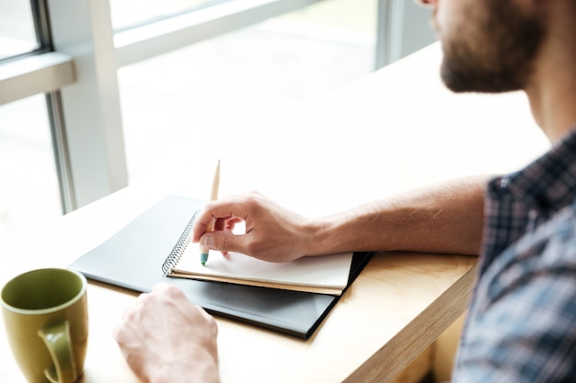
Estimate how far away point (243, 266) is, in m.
0.860
